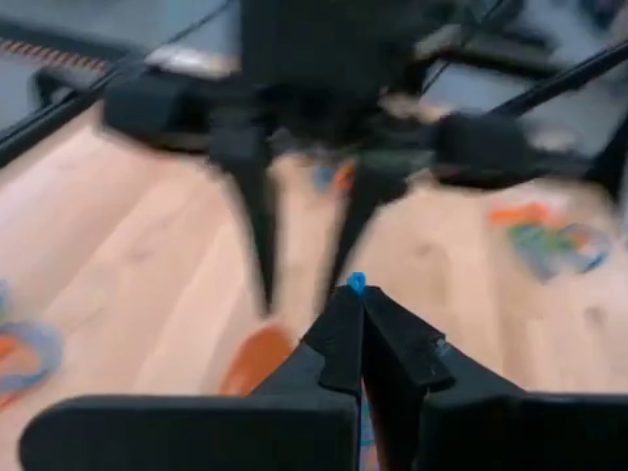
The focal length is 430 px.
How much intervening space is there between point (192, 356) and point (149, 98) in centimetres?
20.7

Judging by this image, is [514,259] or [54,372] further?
[514,259]

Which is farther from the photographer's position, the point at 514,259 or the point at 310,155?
the point at 514,259

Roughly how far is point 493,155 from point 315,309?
0.775 ft

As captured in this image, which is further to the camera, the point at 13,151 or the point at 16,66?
the point at 16,66

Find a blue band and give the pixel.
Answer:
[356,283]

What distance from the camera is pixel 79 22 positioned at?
10.041ft

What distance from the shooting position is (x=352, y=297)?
9.6 centimetres

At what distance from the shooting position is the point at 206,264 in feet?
1.292

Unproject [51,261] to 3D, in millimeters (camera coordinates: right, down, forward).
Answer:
(-230, 22, 372)

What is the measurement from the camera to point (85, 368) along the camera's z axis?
30.2 cm

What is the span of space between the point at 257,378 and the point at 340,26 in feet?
0.755

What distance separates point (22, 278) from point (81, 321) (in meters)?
0.074

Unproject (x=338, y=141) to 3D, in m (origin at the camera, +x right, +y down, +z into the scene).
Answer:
(0.011, -0.041, 0.187)

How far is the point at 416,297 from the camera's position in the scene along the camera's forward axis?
397 mm

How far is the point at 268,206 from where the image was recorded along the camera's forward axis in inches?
7.41

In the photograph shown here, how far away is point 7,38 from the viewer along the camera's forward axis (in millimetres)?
2699

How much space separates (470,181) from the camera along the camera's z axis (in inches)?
8.47
